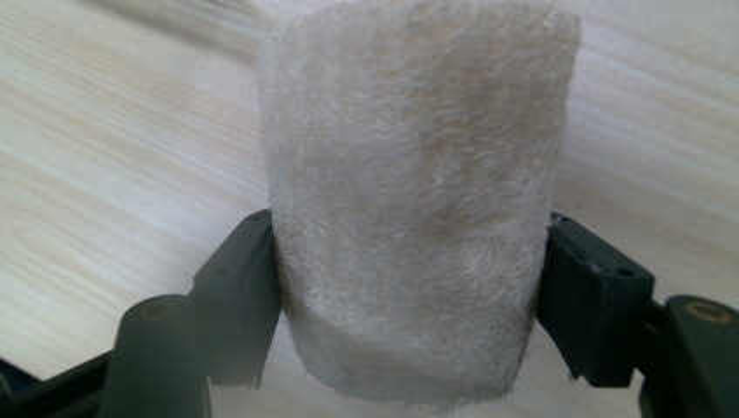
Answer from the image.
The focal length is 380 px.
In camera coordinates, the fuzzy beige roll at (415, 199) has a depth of 6.2 centimeters.
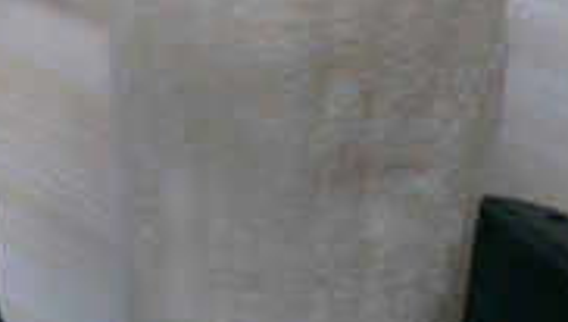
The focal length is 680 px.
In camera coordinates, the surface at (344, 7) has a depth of 9.9 centimeters.
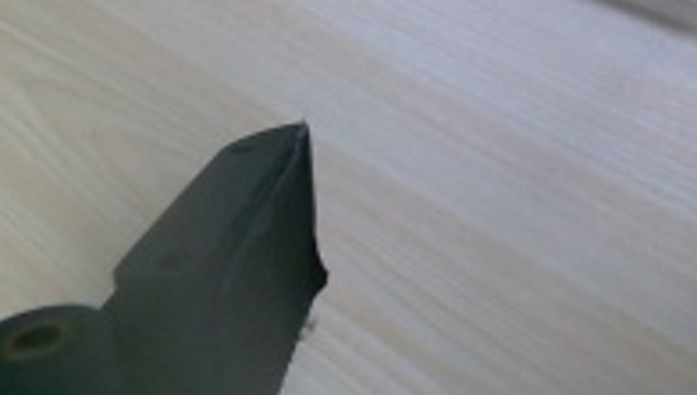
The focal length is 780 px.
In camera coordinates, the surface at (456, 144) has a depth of 21.6 centimeters.
